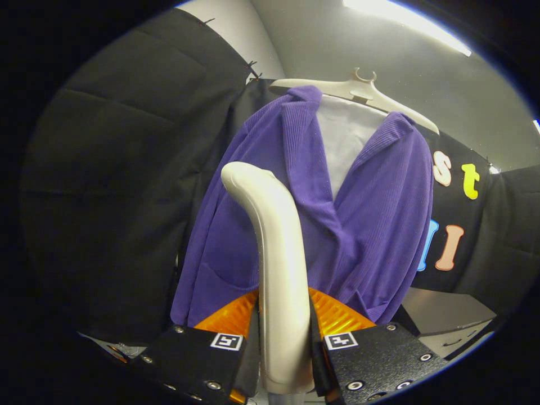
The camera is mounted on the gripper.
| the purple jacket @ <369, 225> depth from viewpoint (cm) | 22.2 |
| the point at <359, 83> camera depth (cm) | 28.8 |
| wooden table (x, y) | no wooden table in this image |
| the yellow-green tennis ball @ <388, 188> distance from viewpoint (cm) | not in the image |
